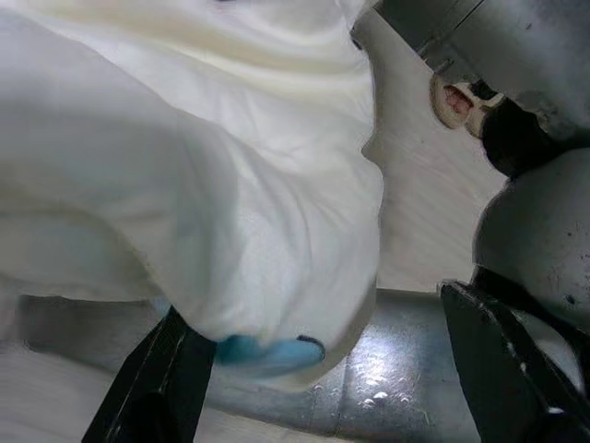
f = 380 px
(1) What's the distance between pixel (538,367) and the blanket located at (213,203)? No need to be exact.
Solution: Estimated: 7 cm.
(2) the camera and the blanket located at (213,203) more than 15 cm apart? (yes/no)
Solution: No
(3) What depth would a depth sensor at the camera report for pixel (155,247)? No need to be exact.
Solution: I'd estimate 7 cm.
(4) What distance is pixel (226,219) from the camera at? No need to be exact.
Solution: Somewhere near 8 cm.
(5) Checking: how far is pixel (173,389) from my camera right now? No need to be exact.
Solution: Pixel (173,389) sits about 7 cm away.
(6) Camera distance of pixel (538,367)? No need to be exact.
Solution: Pixel (538,367) sits about 7 cm away.
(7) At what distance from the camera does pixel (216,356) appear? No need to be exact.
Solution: Its depth is about 8 cm.
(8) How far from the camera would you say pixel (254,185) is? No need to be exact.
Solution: 9 cm from the camera.
